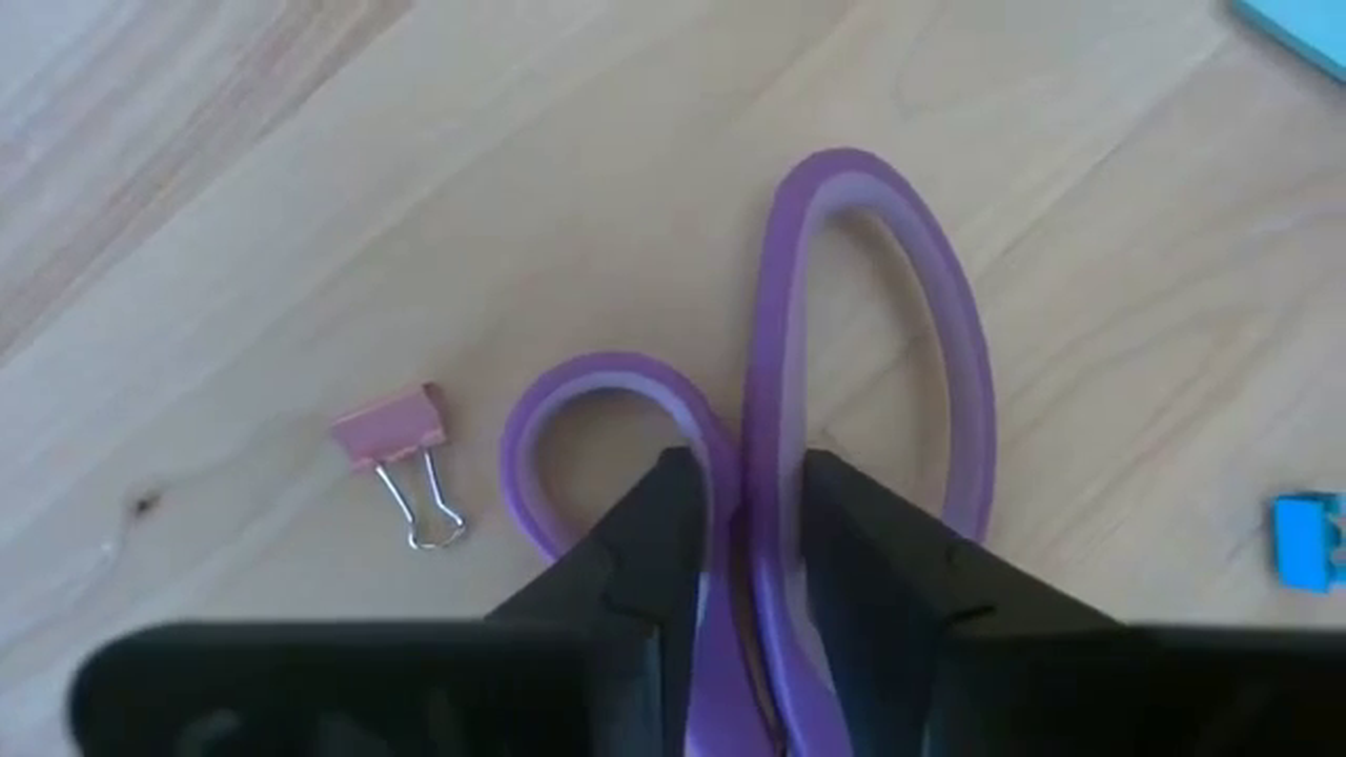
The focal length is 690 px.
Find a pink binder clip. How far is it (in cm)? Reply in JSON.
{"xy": [402, 430], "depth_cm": 10.0}
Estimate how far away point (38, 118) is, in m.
0.095
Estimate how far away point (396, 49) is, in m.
0.099
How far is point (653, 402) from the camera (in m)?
0.105
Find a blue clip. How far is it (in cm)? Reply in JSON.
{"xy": [1309, 535], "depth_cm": 11.2}
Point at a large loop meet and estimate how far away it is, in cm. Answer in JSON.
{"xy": [741, 451], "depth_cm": 10.3}
